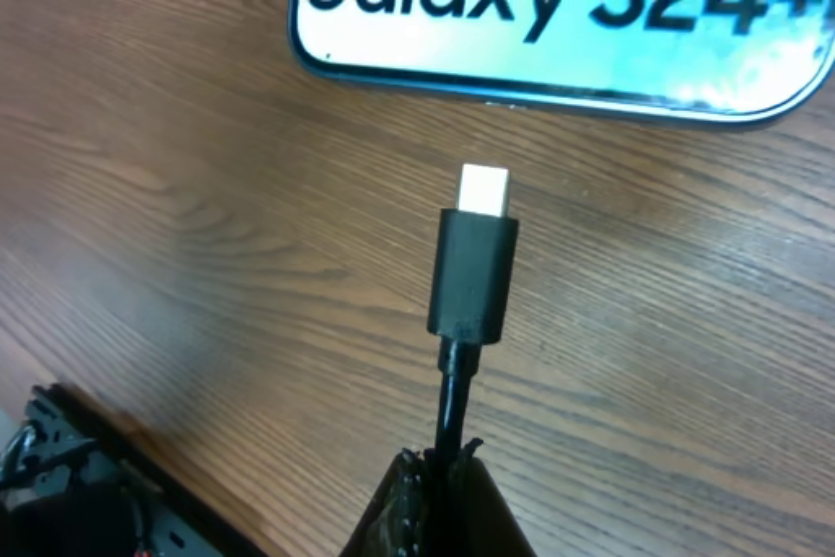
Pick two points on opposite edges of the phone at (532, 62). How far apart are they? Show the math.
Actual size ≈ 30.8 cm
Endpoints: (303, 62), (834, 62)
Apparent size = 834 - 303 = 531 px
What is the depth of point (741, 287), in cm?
25.5
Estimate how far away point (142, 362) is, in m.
0.422
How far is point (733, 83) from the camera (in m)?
0.257
